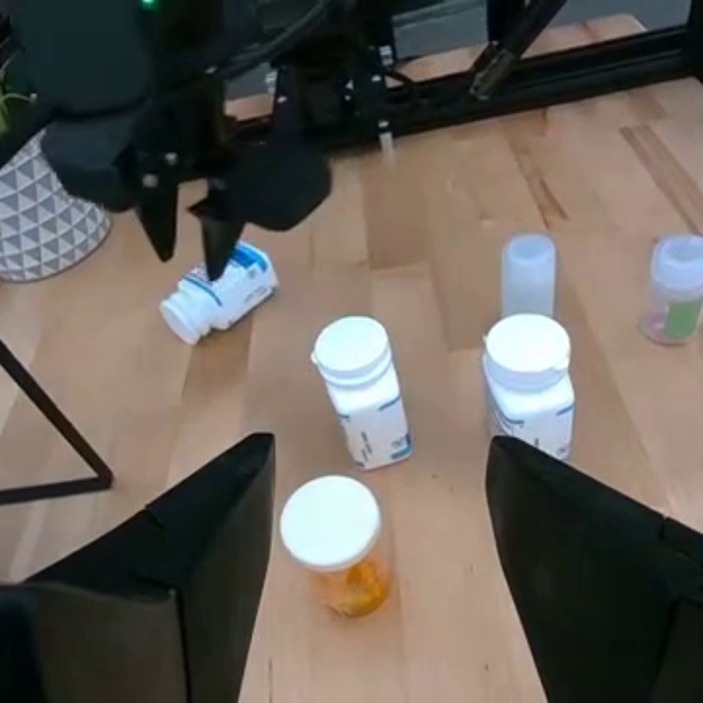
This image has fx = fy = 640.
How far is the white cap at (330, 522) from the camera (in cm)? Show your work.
Real span ≈ 4.4 cm
Edges: (330, 477), (330, 571)
Apparent span = 571 - 477 = 94 px
Depth = focal length * real span / apparent span = 640 * 4.4 / 94 = 30.0 cm
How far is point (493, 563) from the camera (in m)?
0.323
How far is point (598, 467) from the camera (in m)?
0.346
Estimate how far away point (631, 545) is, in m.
0.067
